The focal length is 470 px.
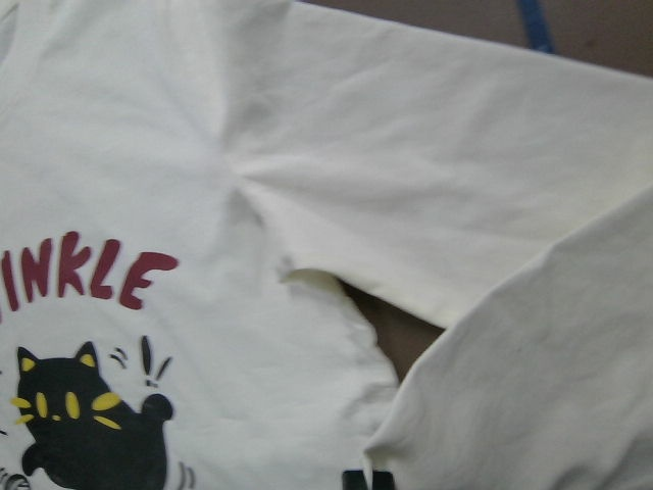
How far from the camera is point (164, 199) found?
304 mm

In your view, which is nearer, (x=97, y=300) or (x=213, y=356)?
(x=213, y=356)

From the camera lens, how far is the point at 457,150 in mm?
248

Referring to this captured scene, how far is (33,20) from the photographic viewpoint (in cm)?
32.9

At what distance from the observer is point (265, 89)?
0.914ft

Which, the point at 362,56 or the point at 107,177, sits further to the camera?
the point at 107,177

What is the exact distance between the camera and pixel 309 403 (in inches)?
11.17

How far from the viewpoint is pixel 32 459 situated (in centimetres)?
36.3

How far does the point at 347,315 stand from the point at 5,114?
29.1 centimetres

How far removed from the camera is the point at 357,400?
273mm

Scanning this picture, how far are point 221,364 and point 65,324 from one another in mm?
129

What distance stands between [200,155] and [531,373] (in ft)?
0.727

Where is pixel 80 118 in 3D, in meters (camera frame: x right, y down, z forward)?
(-0.170, -0.085, 0.323)

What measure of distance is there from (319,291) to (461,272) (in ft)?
0.268

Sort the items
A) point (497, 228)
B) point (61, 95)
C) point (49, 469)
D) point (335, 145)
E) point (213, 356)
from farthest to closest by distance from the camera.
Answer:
point (49, 469) → point (61, 95) → point (213, 356) → point (335, 145) → point (497, 228)

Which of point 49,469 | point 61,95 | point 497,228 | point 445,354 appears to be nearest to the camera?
point 445,354

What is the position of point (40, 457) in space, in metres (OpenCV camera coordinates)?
(-0.221, 0.164, 0.360)

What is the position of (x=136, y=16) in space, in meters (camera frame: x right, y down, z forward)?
(-0.123, -0.146, 0.302)

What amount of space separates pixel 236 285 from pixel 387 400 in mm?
113

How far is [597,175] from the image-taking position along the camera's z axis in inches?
8.99

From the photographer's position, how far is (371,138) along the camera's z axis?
0.262m

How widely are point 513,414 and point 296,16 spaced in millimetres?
237

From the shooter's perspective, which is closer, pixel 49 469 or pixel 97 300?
pixel 97 300
